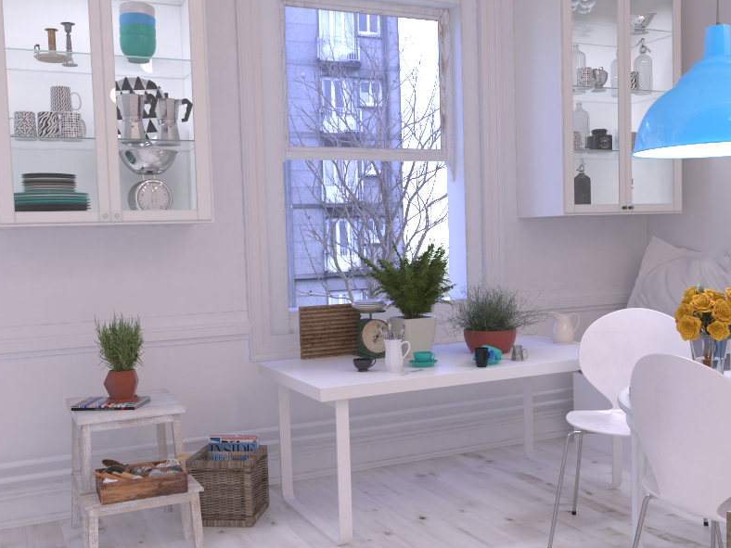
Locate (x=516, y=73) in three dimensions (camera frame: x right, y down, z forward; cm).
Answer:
(82, -109, 447)

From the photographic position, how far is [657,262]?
15.3 feet

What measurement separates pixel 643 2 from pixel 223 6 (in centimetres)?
219

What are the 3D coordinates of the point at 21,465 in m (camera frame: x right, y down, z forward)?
(-1.42, 0.80, 3.41)

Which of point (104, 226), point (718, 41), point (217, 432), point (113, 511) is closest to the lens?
point (718, 41)

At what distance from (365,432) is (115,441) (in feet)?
4.03

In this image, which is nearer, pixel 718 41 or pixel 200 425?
pixel 718 41

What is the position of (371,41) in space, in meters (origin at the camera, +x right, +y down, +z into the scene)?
(0.03, -1.20, 4.27)

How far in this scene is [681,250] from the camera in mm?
4645

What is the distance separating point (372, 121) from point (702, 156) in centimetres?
179

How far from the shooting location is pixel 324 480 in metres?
3.92

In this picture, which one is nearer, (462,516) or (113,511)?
(113,511)

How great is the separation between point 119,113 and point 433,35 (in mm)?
1909

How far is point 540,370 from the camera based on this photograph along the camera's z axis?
3362 mm

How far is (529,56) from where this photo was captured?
172 inches

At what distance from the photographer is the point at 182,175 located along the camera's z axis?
334cm

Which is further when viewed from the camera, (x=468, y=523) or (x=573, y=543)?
(x=468, y=523)

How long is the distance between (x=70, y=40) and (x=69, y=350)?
1281mm

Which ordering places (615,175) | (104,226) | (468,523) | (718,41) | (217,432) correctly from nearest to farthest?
1. (718,41)
2. (468,523)
3. (104,226)
4. (217,432)
5. (615,175)

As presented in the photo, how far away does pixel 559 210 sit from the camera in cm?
419

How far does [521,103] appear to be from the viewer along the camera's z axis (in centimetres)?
444

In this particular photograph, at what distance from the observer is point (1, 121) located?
10.0 ft

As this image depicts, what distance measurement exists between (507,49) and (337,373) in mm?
2189
